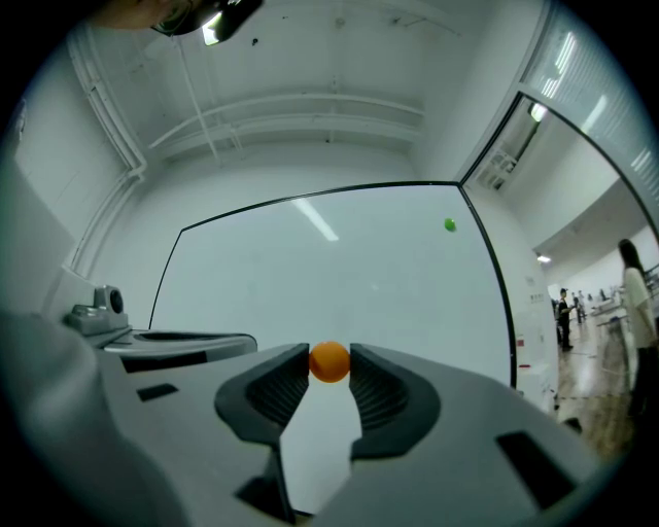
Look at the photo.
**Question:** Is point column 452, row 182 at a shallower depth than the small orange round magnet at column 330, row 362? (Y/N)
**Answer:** N

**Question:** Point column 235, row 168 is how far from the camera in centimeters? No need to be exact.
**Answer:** 151 cm

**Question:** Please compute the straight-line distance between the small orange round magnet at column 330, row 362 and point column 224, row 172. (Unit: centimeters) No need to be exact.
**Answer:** 220 cm

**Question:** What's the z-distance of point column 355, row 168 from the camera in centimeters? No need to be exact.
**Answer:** 154 cm

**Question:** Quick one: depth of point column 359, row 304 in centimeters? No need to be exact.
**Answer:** 30 cm

